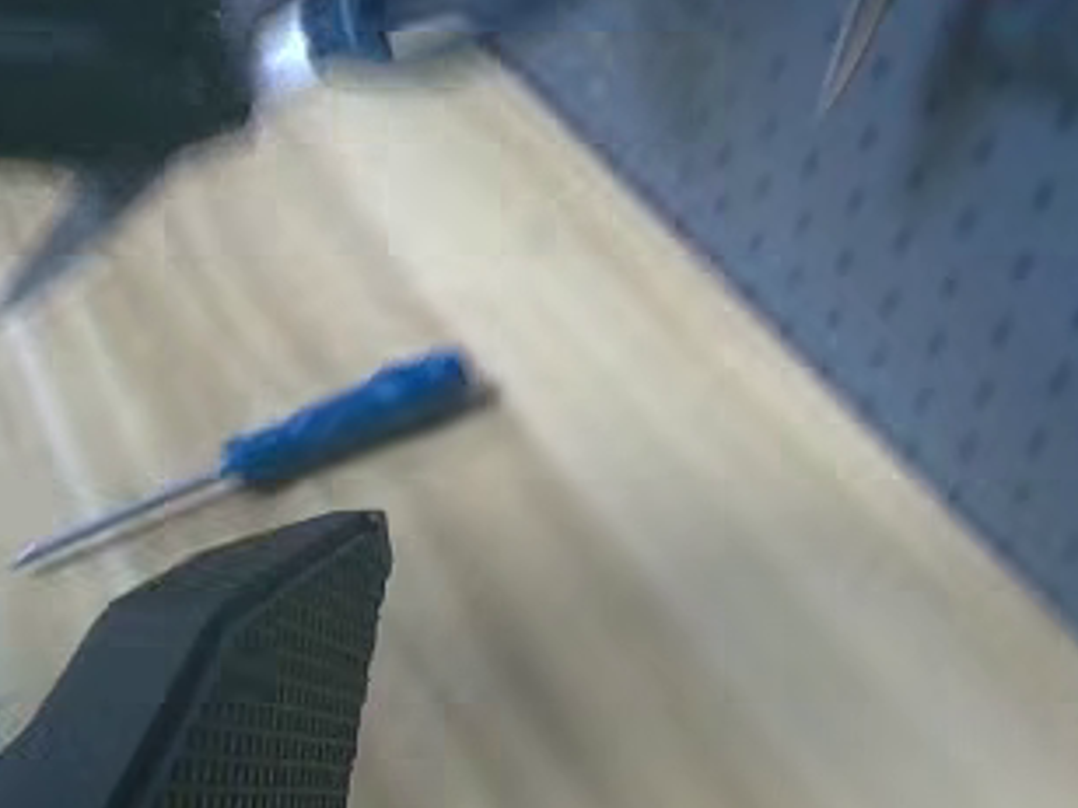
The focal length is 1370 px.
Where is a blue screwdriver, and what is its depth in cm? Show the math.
Location: (411, 397)
Opposite edges: (19, 556), (470, 372)
Size in pixels = √((470 − 19)² + (556 − 372)²) = 487 px
Physical size ≈ 14.5 cm
Depth = focal length × physical size ÷ size in pixels = 1370 × 14.5 ÷ 487 = 40.8 cm
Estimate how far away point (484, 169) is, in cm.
55.1
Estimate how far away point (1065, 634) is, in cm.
39.0
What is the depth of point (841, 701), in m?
0.369
